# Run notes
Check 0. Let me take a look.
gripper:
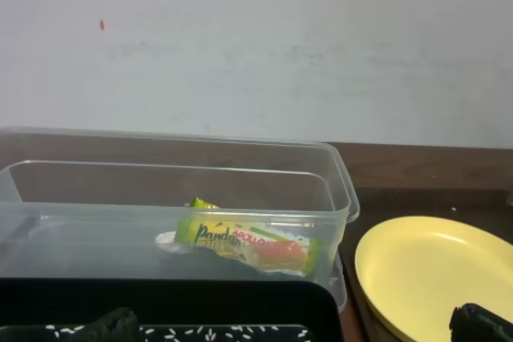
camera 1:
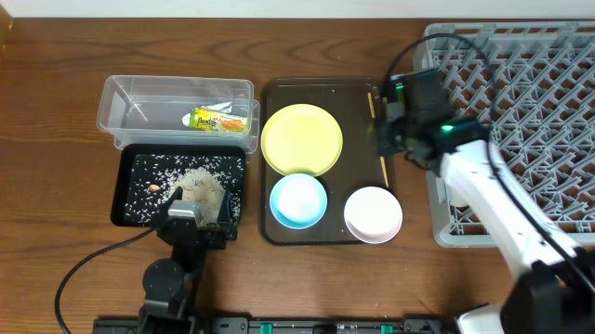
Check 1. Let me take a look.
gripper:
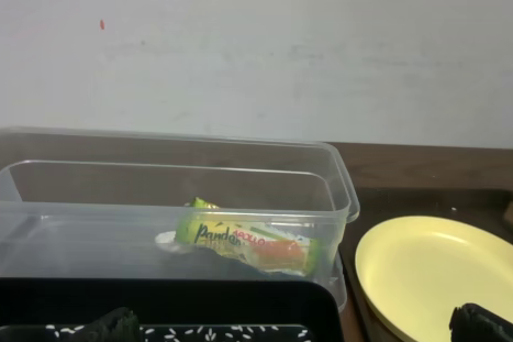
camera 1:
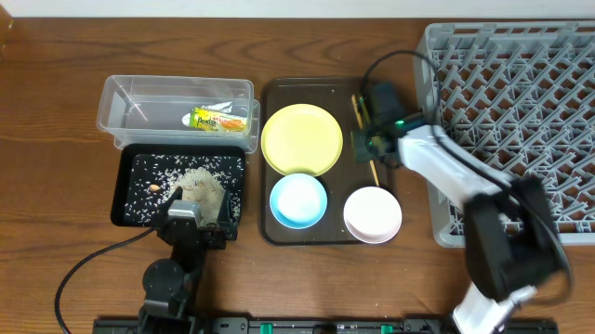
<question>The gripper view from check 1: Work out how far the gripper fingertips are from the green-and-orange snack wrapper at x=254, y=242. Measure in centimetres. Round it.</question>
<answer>17</answer>
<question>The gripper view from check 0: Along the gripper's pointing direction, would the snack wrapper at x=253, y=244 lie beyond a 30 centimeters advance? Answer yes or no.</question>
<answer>no</answer>
